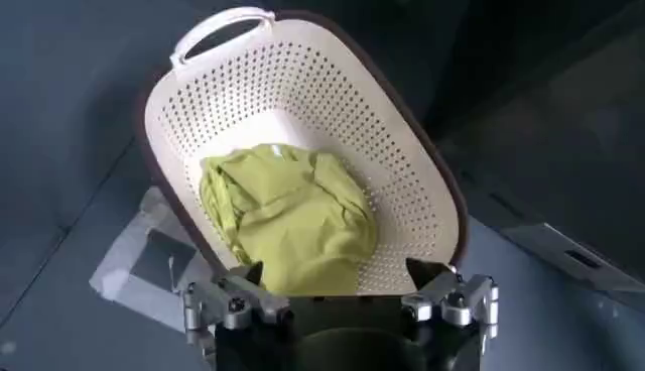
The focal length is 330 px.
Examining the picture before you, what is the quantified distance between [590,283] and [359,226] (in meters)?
0.598

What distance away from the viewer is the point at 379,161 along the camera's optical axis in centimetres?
51.5

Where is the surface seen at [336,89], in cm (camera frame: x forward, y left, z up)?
(49.1, -1.9, 14.8)

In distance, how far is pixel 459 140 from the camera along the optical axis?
0.560m

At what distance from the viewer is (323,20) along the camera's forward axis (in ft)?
1.467

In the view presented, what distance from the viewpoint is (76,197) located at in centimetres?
50.9

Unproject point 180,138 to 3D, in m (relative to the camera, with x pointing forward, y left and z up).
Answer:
(0.475, 0.204, 0.073)

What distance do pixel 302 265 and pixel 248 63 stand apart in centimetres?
30.7

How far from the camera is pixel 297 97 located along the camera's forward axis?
1.796 feet

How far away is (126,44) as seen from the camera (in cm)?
58.9

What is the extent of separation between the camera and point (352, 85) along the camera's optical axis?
18.54 inches

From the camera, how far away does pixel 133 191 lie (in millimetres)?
535

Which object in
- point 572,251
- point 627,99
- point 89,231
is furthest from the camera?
point 572,251

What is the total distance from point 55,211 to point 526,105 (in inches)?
27.16

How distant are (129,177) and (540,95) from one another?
60.9 cm

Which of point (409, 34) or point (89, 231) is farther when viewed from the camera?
point (409, 34)

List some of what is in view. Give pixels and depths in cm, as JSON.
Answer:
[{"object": "green cloth", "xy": [288, 218], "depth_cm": 52.6}, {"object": "basket", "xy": [302, 92], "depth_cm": 53.2}]
